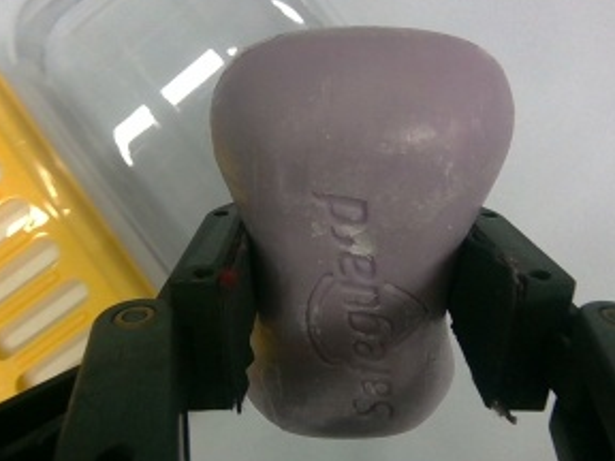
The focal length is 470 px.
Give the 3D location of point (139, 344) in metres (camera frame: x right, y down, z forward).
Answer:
(-0.023, 0.015, 0.062)

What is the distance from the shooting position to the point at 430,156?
6.5cm

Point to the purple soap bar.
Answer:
(361,214)

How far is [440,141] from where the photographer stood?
0.064 meters

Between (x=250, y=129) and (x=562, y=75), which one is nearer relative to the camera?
(x=250, y=129)

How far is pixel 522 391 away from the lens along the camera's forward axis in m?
0.074

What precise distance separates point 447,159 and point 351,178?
0.045 ft

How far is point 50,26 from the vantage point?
16.7 cm

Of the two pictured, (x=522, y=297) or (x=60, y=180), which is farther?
(x=60, y=180)

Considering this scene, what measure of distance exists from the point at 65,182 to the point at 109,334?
8.9cm

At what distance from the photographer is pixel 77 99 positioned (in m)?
0.169

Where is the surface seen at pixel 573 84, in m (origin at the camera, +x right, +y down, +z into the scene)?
(0.098, -0.054, 0.168)

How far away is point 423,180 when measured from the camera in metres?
0.066

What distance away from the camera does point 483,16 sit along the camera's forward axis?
6.59 inches

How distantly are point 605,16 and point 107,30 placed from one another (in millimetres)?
182

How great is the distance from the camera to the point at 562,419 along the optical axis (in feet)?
0.227

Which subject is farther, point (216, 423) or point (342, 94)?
point (216, 423)

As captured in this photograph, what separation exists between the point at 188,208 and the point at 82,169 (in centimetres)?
4.1
